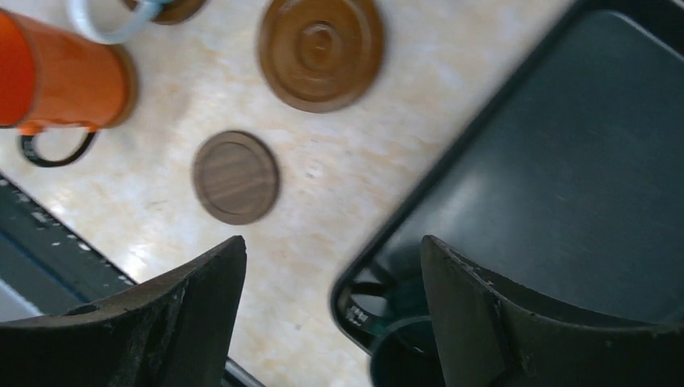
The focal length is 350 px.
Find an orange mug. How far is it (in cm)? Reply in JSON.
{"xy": [67, 76], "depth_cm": 27.6}
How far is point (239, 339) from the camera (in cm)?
37.0
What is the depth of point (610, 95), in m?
0.256
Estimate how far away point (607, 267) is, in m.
0.278
